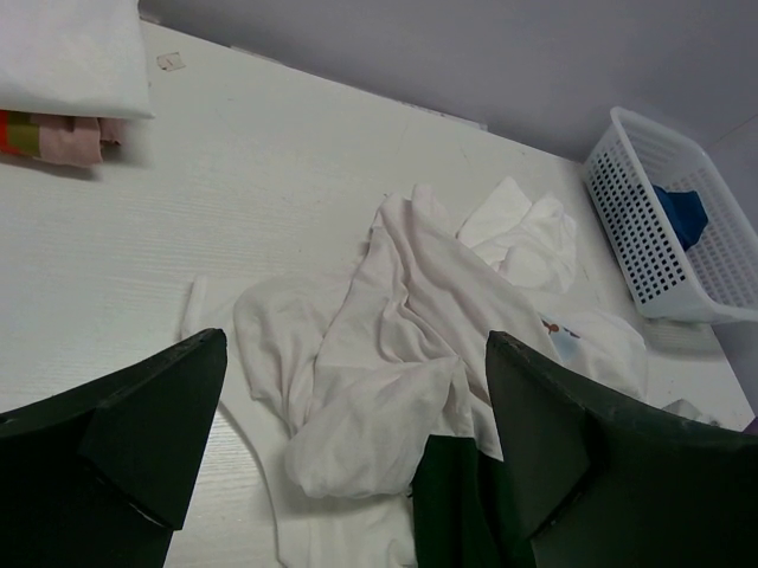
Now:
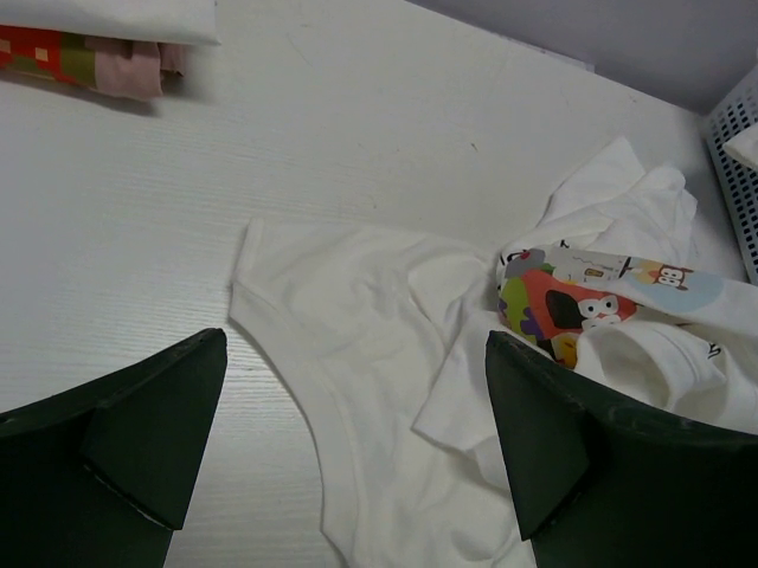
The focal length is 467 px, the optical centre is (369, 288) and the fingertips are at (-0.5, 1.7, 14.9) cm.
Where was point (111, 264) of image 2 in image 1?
[60, 316]
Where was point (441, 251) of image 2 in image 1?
[365, 289]
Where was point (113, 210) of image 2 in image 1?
[58, 265]
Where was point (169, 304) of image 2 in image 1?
[120, 351]
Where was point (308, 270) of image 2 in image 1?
[249, 313]
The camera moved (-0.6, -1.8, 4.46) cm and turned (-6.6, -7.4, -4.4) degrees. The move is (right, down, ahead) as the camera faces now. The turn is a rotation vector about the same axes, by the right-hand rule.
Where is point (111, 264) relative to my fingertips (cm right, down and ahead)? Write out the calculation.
Match in image 1: (60, 316)
Lens distortion: too large to triangulate
Estimated depth ≈ 29.8 cm
Right of the camera ≈ -16.7 cm
Down from the camera ≈ -1.6 cm
From the fingertips = (right, down, depth) - fingertips = (-16.7, -1.6, 29.8) - (-0.5, 1.7, 14.9) = (-16.2, -3.3, 14.9) cm
Would the fingertips close on that exact spot? no
